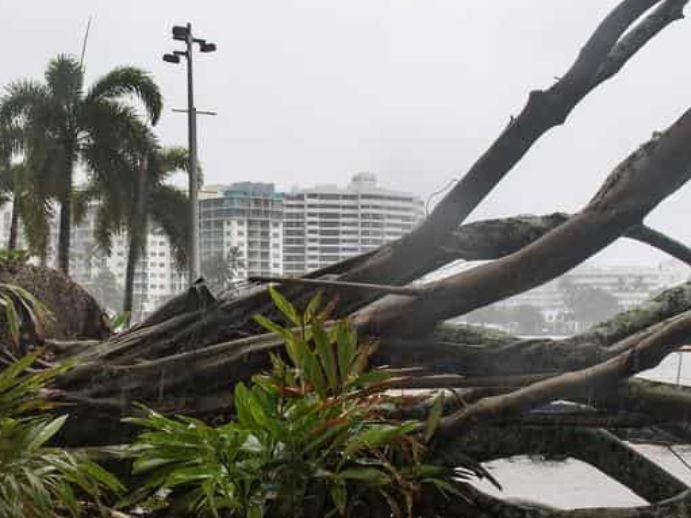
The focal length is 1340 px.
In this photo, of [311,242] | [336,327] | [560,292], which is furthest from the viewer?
[311,242]

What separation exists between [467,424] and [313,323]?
1.04 meters

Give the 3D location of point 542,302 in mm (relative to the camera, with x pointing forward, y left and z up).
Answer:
(10529, -1512, -330)

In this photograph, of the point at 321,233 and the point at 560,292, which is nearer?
the point at 560,292

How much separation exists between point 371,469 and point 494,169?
7.25 ft

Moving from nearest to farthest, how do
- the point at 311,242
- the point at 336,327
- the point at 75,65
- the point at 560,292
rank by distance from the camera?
the point at 336,327 < the point at 560,292 < the point at 311,242 < the point at 75,65

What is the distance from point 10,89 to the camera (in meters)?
40.1

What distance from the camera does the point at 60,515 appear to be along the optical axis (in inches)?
283

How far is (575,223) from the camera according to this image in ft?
26.9

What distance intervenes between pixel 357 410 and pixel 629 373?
58.4 inches

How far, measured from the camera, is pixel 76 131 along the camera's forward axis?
131 ft

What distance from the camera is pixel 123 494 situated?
26.7ft

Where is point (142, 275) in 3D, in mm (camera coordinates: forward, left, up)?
(44213, 6721, -540)

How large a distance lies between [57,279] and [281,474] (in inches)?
133

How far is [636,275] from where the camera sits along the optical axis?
382 inches

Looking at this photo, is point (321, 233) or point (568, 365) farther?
point (321, 233)

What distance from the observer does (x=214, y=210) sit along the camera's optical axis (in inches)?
1729

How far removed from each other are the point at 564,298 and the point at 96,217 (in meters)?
31.4

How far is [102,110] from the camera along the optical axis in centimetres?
4007

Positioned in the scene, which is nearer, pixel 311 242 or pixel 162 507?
pixel 162 507

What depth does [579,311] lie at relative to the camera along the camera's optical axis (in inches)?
436

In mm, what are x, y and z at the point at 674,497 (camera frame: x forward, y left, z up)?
(7637, -1804, -1310)

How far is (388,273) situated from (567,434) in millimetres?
1584
